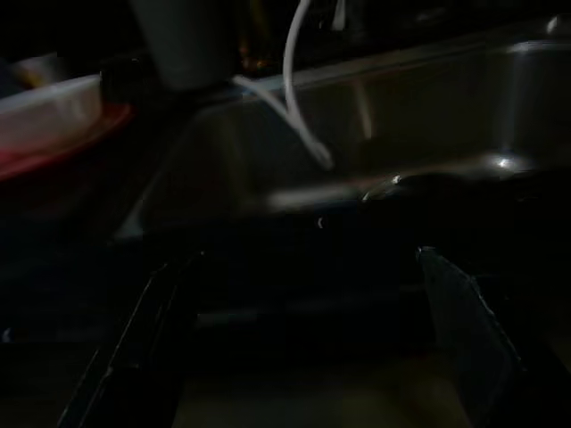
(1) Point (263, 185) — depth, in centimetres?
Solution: 57.0 centimetres
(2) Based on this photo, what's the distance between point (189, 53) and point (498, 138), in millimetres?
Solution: 447 millimetres
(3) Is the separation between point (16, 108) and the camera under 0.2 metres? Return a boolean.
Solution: False
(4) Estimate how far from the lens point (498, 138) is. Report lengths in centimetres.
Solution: 51.6 centimetres
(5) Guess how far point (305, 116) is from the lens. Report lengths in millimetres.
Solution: 528 millimetres
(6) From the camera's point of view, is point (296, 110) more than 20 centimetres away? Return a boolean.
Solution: True
